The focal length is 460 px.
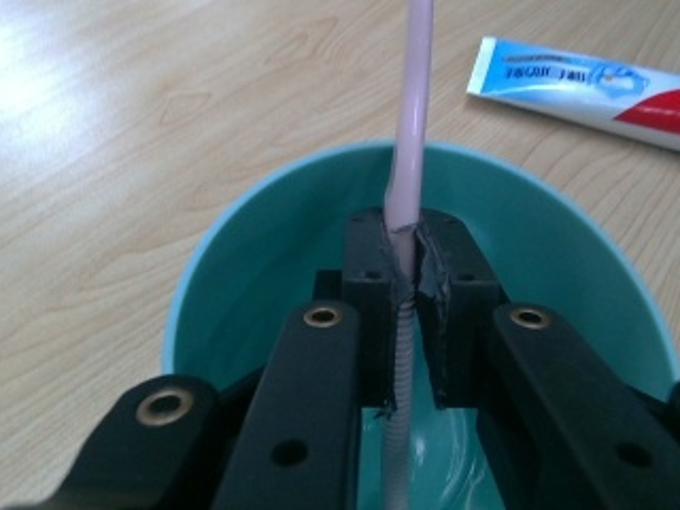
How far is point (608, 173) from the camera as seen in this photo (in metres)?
0.23

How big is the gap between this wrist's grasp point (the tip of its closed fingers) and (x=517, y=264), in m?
0.03

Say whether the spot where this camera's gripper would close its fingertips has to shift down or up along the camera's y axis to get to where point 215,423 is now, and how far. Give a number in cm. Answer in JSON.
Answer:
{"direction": "down", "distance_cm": 2.1}

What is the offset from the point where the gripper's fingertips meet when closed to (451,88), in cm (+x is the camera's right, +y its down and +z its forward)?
(4.6, -9.7, 14.7)

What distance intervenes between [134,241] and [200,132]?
0.217 feet

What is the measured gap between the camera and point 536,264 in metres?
0.10

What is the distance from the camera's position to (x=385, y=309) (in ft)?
0.27

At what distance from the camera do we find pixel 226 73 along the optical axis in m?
0.26

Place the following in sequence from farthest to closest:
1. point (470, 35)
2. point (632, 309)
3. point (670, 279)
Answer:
1. point (470, 35)
2. point (670, 279)
3. point (632, 309)

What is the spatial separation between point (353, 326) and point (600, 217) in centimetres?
19.2

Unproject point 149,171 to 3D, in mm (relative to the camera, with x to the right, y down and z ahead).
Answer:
(-88, -39, 220)

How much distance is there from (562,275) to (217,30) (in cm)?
25.2

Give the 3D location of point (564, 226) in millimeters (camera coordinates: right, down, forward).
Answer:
(49, -6, 97)

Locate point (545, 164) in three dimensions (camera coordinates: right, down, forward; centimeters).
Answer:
(10.7, -4.7, 23.3)

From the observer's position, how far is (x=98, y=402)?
16.7 centimetres

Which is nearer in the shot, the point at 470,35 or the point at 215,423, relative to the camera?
the point at 215,423

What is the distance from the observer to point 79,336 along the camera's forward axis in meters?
0.18

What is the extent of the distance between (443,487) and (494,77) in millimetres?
207

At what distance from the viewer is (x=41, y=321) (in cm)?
18.2

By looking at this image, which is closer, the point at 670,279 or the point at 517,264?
the point at 517,264

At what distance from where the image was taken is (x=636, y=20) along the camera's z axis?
0.989 feet

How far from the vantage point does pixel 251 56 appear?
0.26m

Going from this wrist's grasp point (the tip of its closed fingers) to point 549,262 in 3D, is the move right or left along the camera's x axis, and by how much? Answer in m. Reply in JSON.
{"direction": "right", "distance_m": 0.028}

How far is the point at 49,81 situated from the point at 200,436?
0.833 feet

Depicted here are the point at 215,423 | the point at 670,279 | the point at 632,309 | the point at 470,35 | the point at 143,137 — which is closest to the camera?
the point at 215,423

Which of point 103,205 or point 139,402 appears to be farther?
point 103,205
